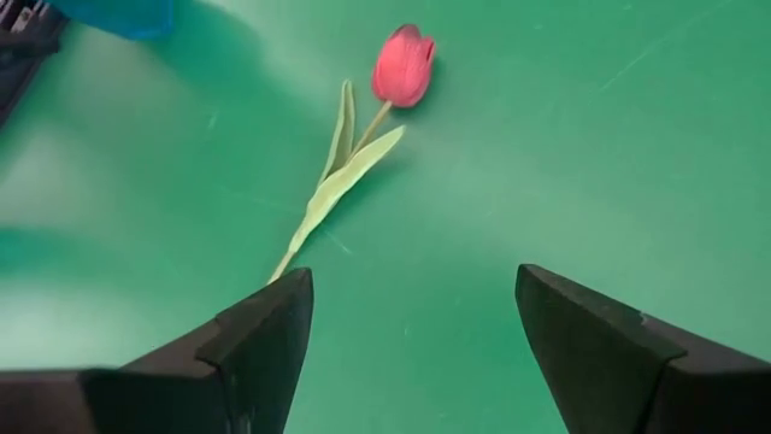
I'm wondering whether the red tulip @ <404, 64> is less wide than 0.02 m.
No
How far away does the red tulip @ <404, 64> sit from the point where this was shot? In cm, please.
That's 22.9 cm.
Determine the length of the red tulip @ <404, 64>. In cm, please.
It measures roughly 4.6 cm.
